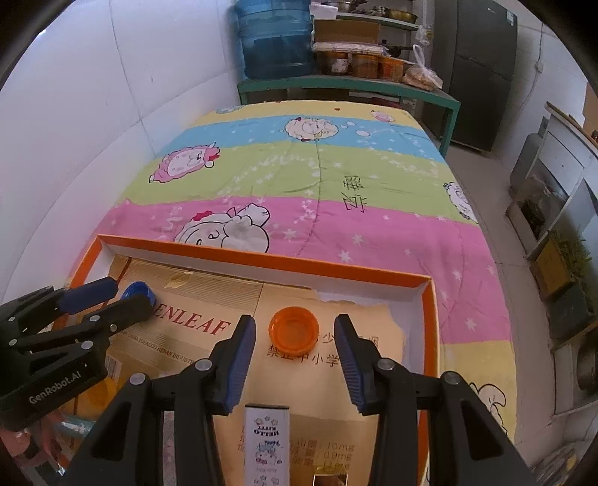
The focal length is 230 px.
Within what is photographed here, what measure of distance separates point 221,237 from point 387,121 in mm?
380

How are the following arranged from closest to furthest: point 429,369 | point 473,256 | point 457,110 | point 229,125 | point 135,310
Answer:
point 429,369 < point 135,310 < point 473,256 < point 229,125 < point 457,110

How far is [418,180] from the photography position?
24.0cm

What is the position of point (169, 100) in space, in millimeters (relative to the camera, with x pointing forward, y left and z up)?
(345, 272, 345)

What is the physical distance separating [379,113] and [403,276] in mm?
420

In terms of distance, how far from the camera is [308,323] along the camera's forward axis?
0.460 ft

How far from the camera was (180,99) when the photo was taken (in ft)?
1.239

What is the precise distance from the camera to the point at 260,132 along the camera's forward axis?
33.2cm

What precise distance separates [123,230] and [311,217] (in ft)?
0.735

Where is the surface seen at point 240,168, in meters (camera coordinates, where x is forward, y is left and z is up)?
(0.268, 0.071, 0.118)

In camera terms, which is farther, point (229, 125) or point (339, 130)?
point (229, 125)

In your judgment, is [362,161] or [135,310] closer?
[135,310]

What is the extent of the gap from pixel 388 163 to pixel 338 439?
0.296 meters

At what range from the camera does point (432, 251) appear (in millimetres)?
180

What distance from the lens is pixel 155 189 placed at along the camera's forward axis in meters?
0.266

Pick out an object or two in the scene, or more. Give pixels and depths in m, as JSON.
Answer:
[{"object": "orange cap", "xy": [293, 330], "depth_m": 0.142}]

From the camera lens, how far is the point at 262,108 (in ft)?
1.373

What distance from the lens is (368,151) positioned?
0.914ft
